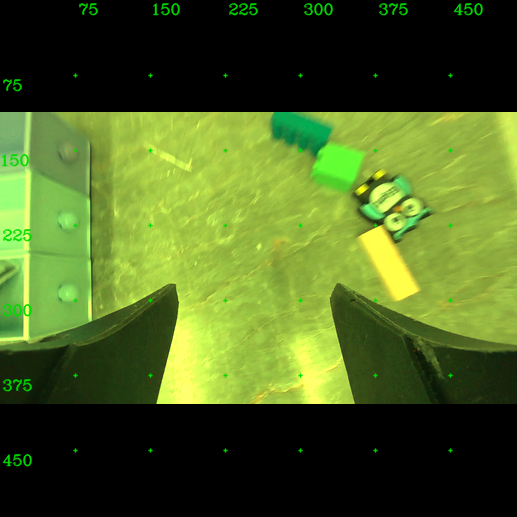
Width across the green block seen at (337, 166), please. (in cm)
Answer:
Approximately 4.7 cm.
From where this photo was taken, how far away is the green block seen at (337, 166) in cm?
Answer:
Approximately 27.5 cm.
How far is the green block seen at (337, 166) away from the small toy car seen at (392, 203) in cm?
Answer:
Approximately 7.0 cm.
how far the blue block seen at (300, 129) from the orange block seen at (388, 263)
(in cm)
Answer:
Approximately 16.7 cm.
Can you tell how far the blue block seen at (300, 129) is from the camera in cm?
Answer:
Approximately 27.5 cm.
